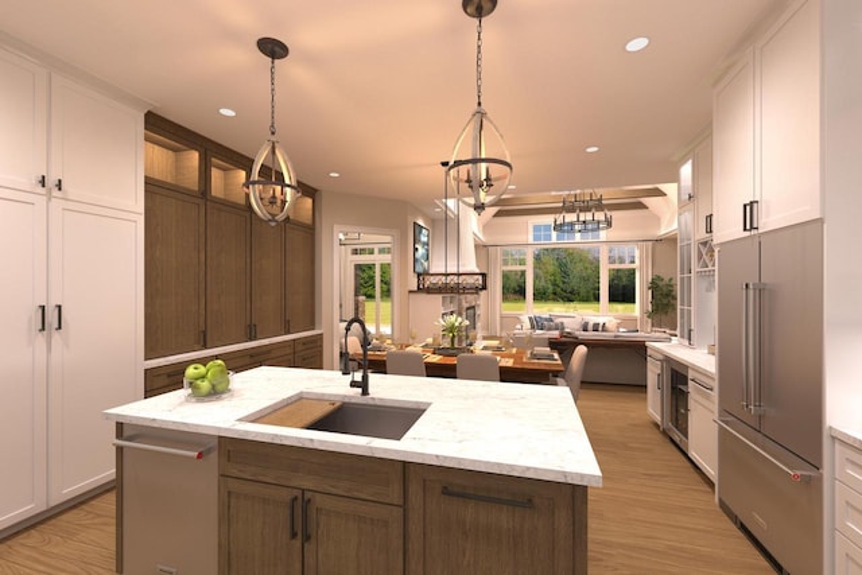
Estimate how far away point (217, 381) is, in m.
1.821
